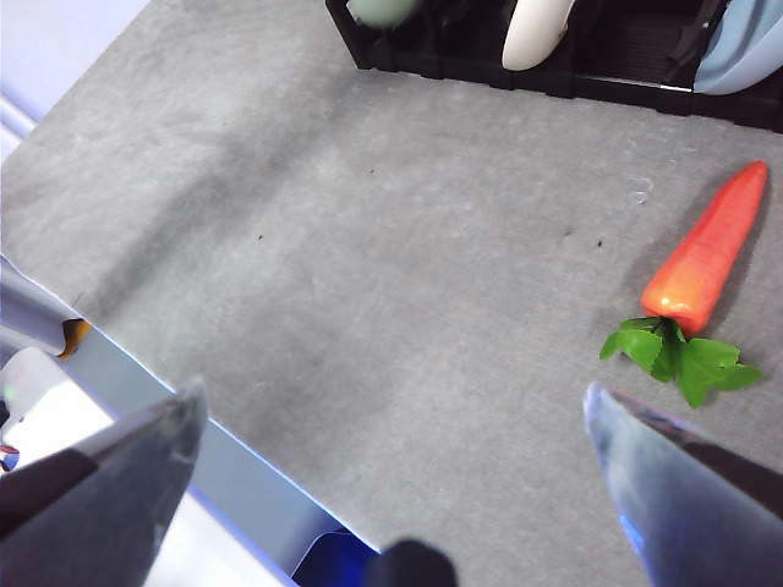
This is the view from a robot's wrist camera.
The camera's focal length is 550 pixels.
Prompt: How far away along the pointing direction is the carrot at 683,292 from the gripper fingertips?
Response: 18.6cm

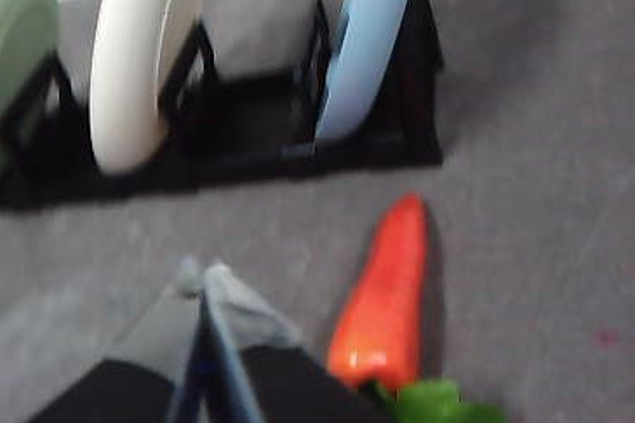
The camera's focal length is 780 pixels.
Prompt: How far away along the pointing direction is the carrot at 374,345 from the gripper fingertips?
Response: 17.1cm

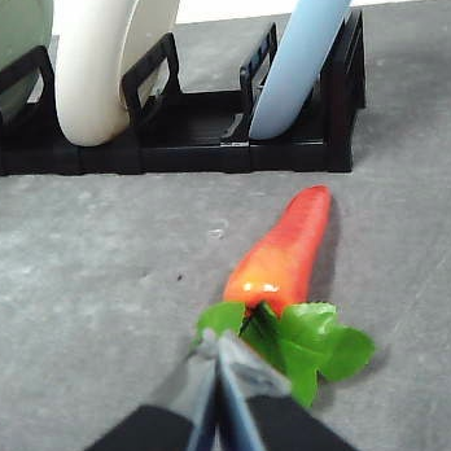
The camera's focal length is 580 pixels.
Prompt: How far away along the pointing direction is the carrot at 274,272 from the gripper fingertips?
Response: 14.3cm

